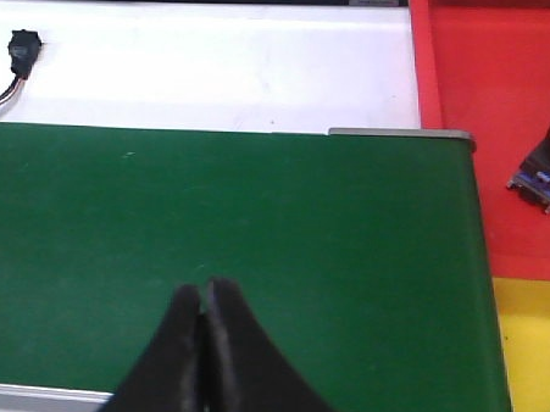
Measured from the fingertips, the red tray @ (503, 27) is 42.2 cm away.
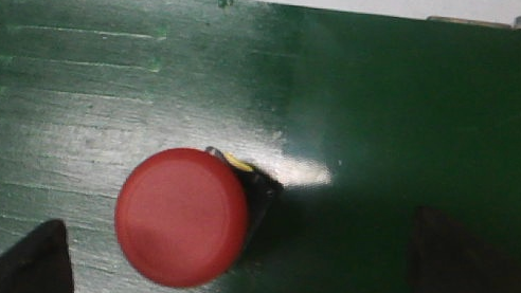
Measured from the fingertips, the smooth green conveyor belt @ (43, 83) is 15.7 cm away.
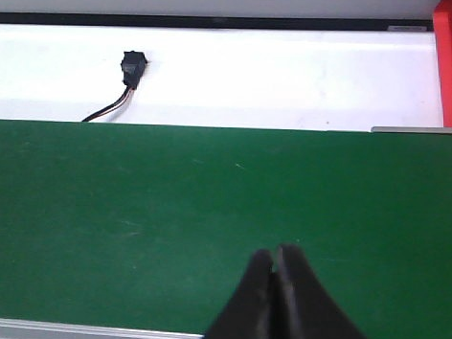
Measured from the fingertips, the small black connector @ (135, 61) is 39.9 cm away.
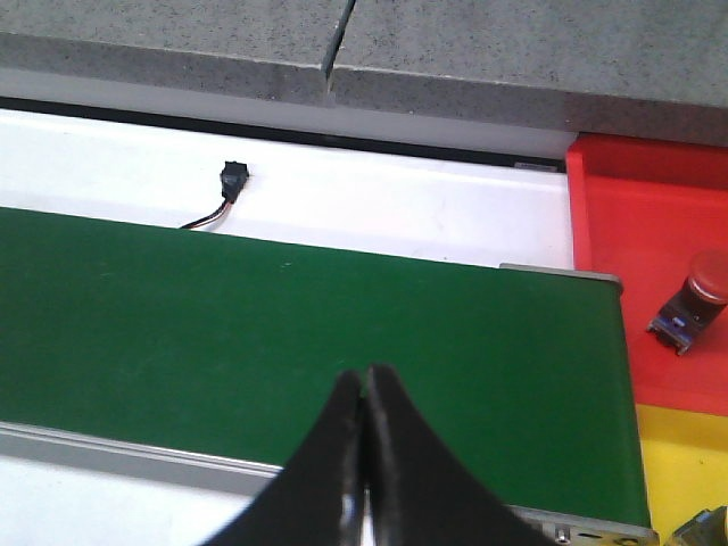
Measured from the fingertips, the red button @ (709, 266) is 32.8 cm away.
